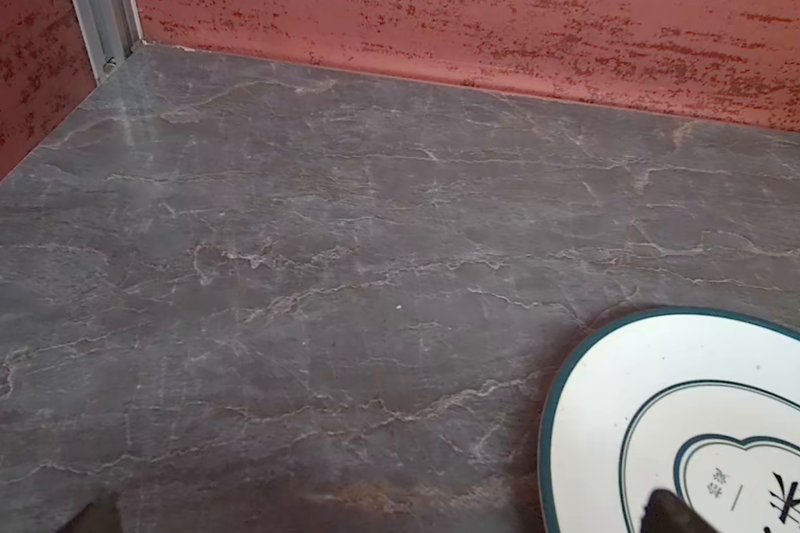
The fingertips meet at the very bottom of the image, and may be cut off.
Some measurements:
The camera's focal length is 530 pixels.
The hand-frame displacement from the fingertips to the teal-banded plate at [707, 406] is 5.6 inches to the right, 3.2 inches down and 4.2 inches forward.
